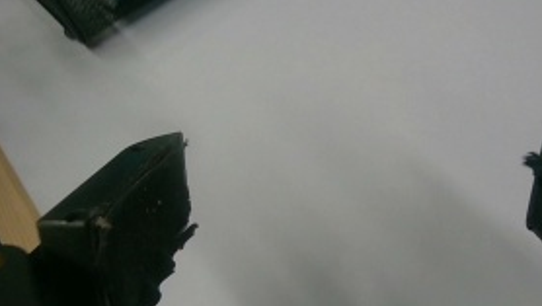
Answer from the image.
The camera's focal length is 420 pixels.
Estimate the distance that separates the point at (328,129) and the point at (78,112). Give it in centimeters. 15.8 cm or so.
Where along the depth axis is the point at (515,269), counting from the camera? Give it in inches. The point at (515,269) sits about 7.3 in away.
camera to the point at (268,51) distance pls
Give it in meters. Roughly 0.281 m from the viewpoint.
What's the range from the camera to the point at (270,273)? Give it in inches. 8.0 in or so.
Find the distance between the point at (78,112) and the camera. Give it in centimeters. I'd estimate 27.8 cm.
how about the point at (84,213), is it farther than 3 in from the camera no
